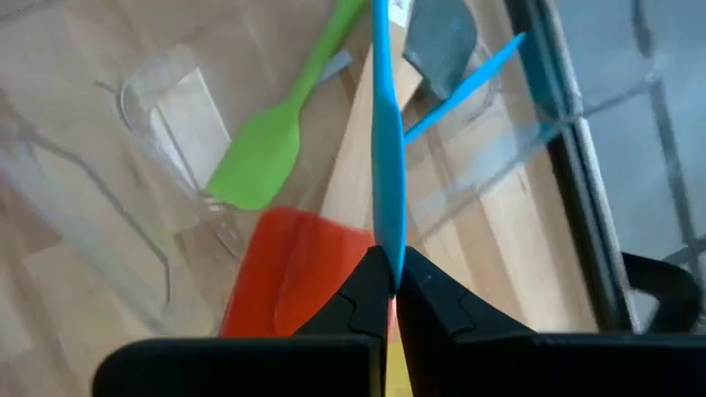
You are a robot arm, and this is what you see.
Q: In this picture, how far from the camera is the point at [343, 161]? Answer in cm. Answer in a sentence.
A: The depth of the point at [343, 161] is 23.5 cm.
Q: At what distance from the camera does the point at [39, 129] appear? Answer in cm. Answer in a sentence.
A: The estimated depth of the point at [39, 129] from the camera is 19.5 cm.
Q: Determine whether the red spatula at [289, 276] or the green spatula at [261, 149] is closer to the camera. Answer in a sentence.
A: Of the red spatula at [289, 276] and the green spatula at [261, 149], the shallower in depth is the red spatula.
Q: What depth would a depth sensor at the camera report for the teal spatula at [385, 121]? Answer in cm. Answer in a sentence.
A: The camera's distance to the teal spatula at [385, 121] comes out to 9.7 cm.
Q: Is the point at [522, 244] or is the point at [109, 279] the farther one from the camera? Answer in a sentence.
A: Between the point at [109, 279] and the point at [522, 244], the one that lies farther from the camera is the point at [522, 244].
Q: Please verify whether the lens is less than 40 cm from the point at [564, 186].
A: yep
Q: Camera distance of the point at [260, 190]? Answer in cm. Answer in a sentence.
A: Looking through the camera, the point at [260, 190] is about 23.0 cm away.
